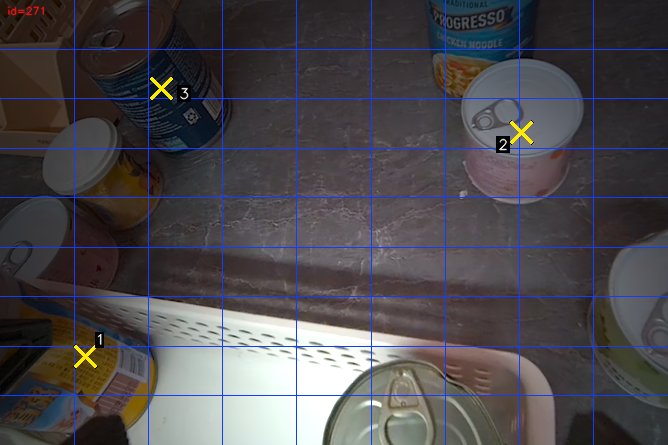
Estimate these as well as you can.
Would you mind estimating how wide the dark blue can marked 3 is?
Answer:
approx. 8.0 cm
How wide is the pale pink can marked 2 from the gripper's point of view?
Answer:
approx. 6.8 cm
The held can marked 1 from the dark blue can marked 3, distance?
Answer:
approx. 19.5 cm
